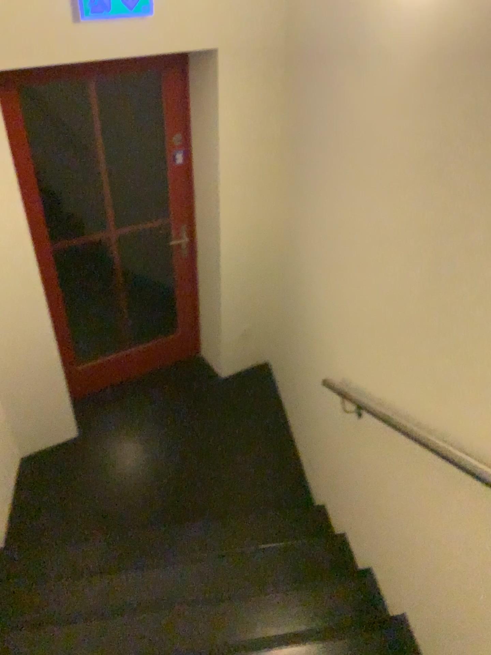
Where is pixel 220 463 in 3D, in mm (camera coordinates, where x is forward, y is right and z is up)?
(3229, -144, -837)

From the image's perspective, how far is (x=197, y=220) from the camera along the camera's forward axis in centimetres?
339

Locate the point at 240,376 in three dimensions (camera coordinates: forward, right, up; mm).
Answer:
(3891, -29, -394)

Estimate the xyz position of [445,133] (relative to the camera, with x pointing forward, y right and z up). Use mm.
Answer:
(1381, 504, 470)

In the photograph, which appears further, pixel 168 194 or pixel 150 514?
pixel 168 194

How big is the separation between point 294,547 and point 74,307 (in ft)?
7.53

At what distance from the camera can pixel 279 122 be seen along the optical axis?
2.97 m

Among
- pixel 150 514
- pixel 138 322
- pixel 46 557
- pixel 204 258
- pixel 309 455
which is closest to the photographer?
pixel 46 557

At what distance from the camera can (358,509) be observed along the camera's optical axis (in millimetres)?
2371

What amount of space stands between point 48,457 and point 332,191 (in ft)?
7.32

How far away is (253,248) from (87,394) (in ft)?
4.76

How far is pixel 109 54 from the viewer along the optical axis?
7.76 feet

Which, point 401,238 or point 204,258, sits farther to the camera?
point 204,258

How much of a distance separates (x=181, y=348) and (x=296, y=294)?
120 cm

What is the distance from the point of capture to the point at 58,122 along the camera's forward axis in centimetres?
332

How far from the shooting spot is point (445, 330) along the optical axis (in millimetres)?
1469

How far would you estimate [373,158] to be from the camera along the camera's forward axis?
1.85 meters

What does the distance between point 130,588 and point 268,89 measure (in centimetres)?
245

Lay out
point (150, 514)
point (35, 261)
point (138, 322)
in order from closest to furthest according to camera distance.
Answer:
1. point (35, 261)
2. point (150, 514)
3. point (138, 322)

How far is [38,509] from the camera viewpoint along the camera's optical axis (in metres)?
2.88

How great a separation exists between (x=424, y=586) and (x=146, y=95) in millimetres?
3608

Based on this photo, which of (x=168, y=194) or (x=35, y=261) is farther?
(x=168, y=194)

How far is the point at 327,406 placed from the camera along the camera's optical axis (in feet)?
8.75
